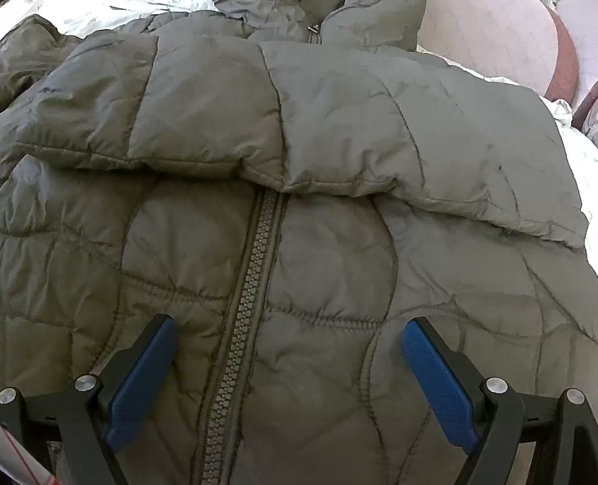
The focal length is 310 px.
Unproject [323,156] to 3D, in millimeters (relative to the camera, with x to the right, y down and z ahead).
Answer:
(11, -39, 138)

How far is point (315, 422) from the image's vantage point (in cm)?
9.6

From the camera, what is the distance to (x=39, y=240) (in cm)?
10.7

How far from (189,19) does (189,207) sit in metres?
0.260

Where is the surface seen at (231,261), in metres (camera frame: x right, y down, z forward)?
(-0.028, 0.008, 0.127)

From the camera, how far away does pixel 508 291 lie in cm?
13.8

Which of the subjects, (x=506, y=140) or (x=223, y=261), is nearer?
(x=223, y=261)

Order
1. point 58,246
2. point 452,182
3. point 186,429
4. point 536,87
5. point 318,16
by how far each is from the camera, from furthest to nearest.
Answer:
1. point 536,87
2. point 318,16
3. point 452,182
4. point 58,246
5. point 186,429

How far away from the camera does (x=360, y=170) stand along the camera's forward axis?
14.0 cm

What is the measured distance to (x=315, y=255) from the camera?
134 millimetres

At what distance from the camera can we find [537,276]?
0.481 ft

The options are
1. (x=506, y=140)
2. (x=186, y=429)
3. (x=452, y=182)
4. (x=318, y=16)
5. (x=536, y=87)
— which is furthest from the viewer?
(x=536, y=87)

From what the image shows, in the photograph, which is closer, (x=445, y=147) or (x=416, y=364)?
(x=416, y=364)

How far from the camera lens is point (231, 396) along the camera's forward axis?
98 mm

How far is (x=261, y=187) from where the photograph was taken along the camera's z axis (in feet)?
0.491

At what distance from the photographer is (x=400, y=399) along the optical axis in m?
0.104

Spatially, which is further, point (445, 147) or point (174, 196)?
point (445, 147)

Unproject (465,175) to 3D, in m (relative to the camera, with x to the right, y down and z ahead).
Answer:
(0.091, -0.036, 0.151)

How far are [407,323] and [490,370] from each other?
0.168ft

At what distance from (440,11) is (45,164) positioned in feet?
1.653

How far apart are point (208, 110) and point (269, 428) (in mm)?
135

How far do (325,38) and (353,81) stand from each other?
0.146 metres

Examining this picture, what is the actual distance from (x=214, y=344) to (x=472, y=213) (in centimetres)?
14.4
